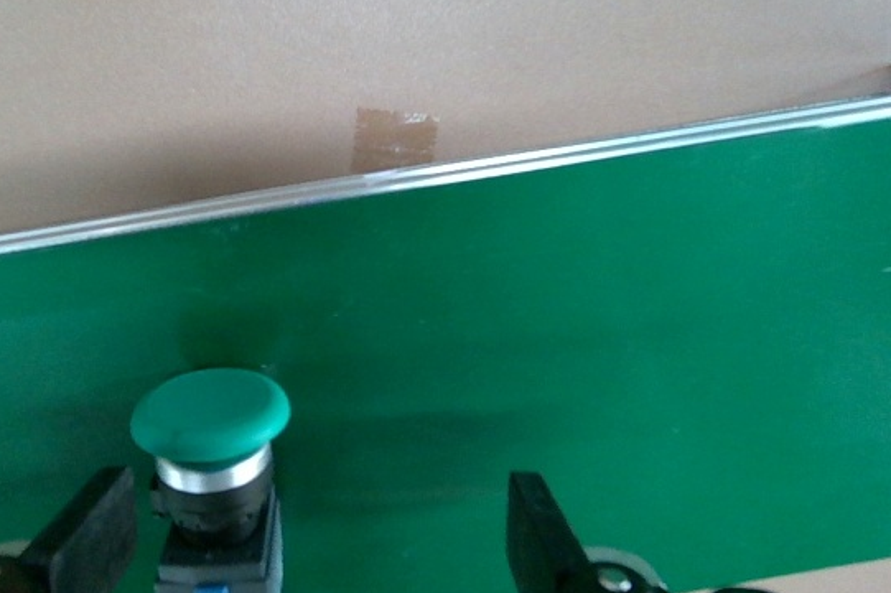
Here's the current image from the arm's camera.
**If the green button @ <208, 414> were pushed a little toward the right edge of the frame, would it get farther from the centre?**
No

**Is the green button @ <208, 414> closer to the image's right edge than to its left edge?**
No

